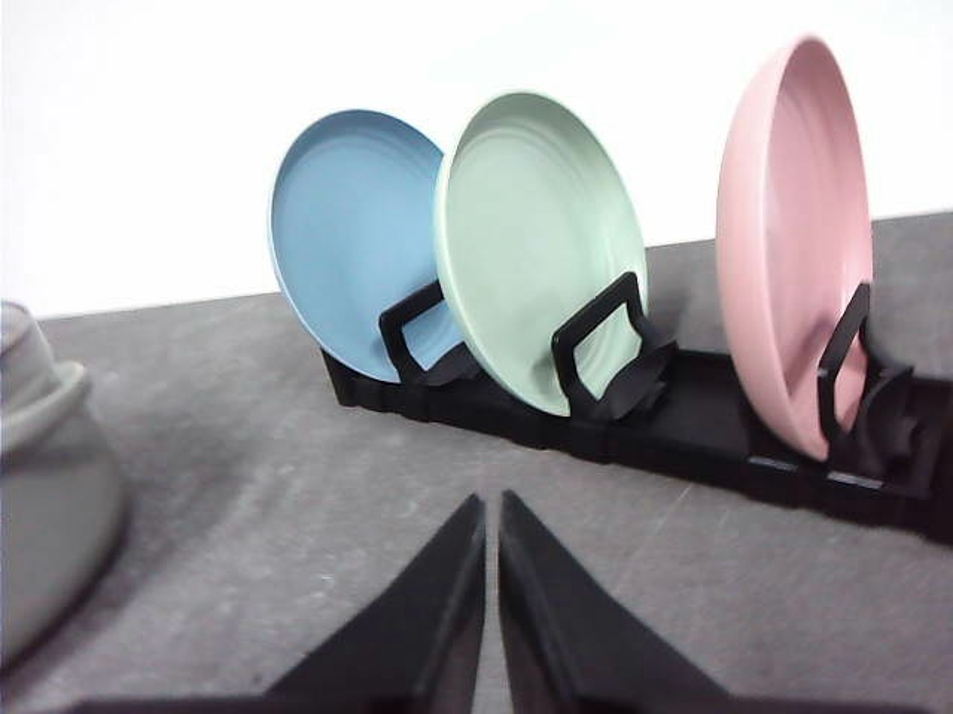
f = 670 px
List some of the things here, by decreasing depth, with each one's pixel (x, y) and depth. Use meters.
- blue plate: [350, 222], 0.495 m
- light green plate: [535, 219], 0.436 m
- black dish rack: [673, 409], 0.419 m
- pink plate: [794, 244], 0.360 m
- gray container: [63, 499], 0.336 m

